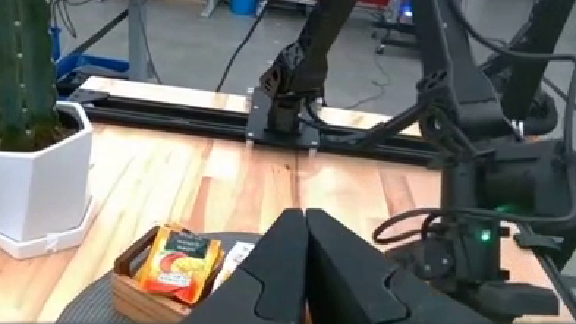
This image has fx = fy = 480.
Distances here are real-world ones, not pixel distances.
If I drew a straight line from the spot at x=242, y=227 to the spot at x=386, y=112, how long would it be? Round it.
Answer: About 256 cm.
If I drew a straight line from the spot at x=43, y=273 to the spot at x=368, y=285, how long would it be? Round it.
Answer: About 53 cm.
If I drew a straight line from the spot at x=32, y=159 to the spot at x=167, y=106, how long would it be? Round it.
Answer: About 40 cm.
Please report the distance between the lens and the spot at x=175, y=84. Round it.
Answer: About 299 cm.
